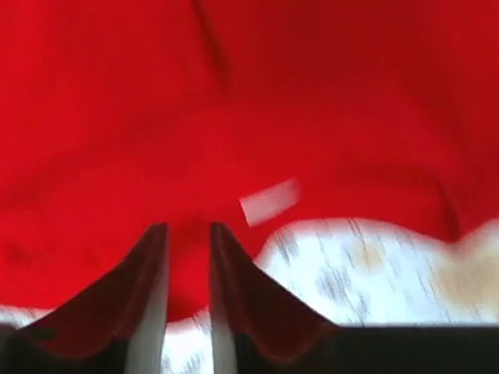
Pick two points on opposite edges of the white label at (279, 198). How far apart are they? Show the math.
True span ≈ 2.6 cm
Endpoints: (244, 213), (299, 191)
Span in the image = √((299 − 244)² + (213 − 191)²) = 59 px
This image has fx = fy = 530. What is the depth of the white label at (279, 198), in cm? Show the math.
Depth = focal length × true span ÷ span in the image = 530 × 2.6 ÷ 59 = 23.4 cm
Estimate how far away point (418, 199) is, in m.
0.22
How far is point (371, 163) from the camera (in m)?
0.21
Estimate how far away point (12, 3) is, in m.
0.19
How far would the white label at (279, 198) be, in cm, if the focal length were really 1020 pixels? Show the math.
Depth = focal length × true span ÷ span in the image = 1020 × 2.6 ÷ 59 = 44.9 cm
